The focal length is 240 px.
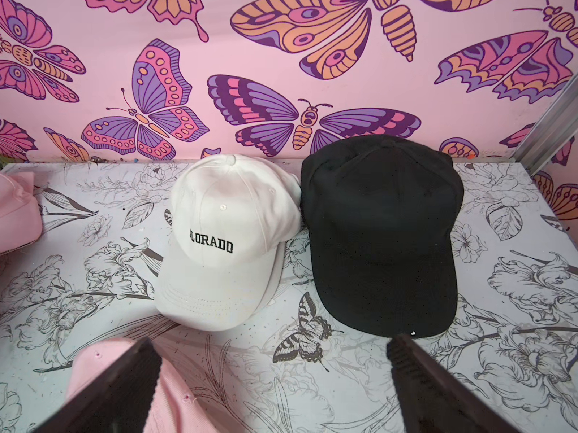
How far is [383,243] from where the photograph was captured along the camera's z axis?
28.9 cm

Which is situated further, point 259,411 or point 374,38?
point 374,38

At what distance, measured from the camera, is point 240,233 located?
0.311 meters

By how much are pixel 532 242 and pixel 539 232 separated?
23 mm

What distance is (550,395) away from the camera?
0.898ft

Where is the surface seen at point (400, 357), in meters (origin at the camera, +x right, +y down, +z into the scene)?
(0.040, 0.048, 0.092)

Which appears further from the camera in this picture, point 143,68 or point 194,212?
point 143,68

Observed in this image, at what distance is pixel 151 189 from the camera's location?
0.473 meters

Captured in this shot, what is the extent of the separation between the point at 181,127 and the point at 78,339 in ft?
1.227

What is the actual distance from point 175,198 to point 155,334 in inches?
7.29

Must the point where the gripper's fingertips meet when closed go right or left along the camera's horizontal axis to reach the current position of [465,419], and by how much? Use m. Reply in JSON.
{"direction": "right", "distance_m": 0.050}

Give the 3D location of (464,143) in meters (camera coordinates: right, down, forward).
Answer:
(0.321, -0.126, 0.472)

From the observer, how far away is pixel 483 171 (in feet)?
1.461

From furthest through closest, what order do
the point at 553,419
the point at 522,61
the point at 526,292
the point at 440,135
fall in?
the point at 440,135, the point at 522,61, the point at 526,292, the point at 553,419

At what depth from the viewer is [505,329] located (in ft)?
1.015

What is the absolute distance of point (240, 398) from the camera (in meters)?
0.280

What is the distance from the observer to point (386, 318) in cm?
29.1

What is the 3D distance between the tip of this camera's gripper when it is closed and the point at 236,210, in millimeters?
219

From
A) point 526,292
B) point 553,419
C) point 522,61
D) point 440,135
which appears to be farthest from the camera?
point 440,135

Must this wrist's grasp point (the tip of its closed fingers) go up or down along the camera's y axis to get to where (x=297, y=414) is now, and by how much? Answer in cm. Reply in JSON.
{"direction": "down", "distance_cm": 15.2}

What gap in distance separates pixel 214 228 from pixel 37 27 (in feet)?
1.407

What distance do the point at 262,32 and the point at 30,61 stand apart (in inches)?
16.74

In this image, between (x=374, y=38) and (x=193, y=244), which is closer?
(x=193, y=244)

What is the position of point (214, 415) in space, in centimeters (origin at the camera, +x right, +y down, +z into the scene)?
(-8.5, 20.9, 27.1)

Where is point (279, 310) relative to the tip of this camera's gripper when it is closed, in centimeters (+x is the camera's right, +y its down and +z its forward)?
(-0.9, 7.0, 23.8)

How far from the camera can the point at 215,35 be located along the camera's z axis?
14.11 inches

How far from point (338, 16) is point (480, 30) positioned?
0.191 metres
